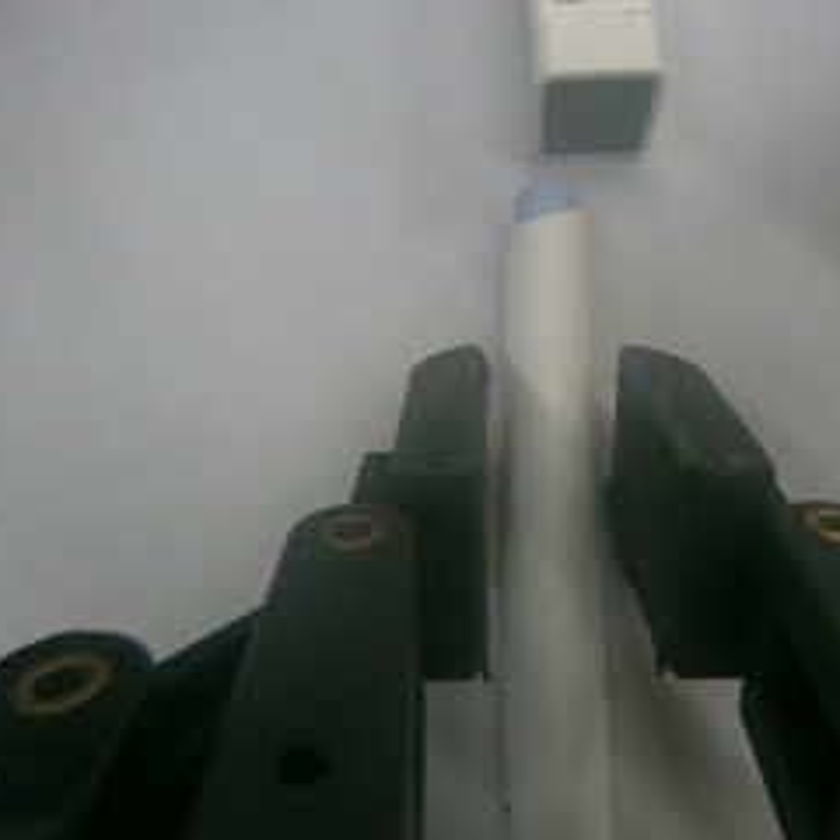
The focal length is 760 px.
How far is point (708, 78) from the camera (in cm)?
13.6
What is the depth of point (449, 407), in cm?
8.4
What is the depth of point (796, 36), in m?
0.140
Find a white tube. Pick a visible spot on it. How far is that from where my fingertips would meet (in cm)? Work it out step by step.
Where the fingertips would meet: pixel (555, 464), depth ≈ 11.2 cm
White tube: pixel (554, 705), depth ≈ 8.1 cm
Ahead = object depth − fingertip depth = 8.1 − 11.2 = -3.1 cm
Right of the fingertips ≈ -0.3 cm
Down from the fingertips ≈ 2.4 cm
Straight-line distance = √(ahead² + right² + down²) = √((-3.1)² + (-0.3)² + 2.4²) = 3.9 cm
